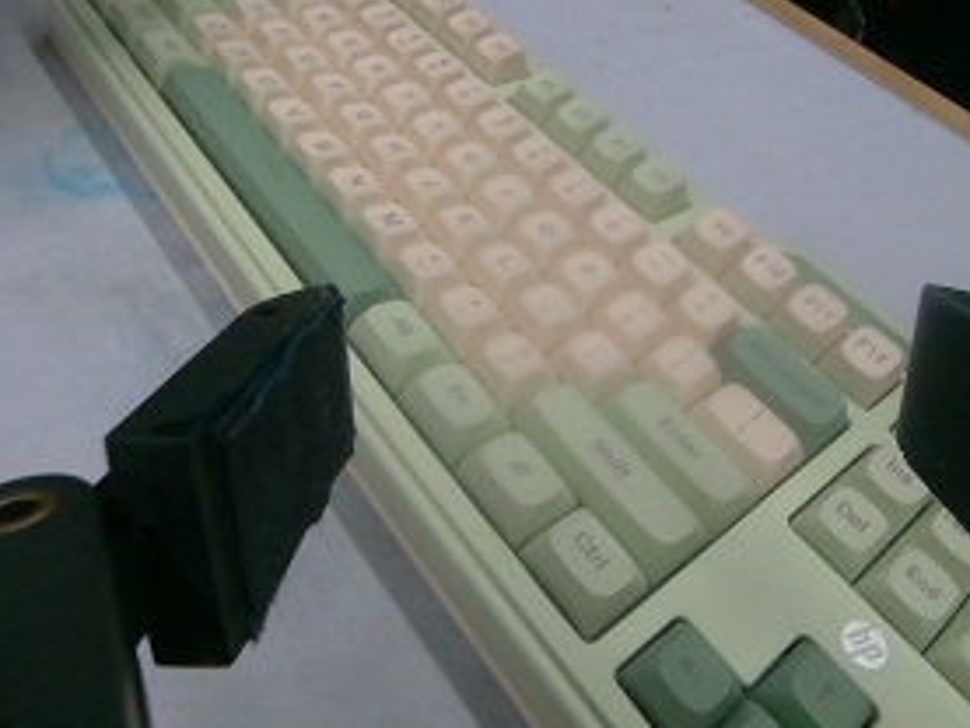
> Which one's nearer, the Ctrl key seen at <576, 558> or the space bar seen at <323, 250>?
The Ctrl key, it seems.
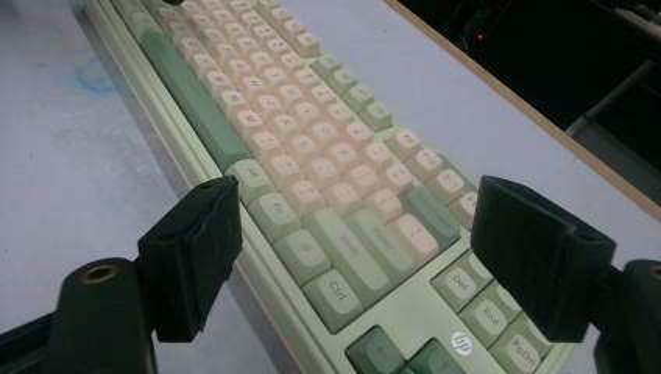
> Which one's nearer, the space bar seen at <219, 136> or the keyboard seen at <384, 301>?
The keyboard, it seems.
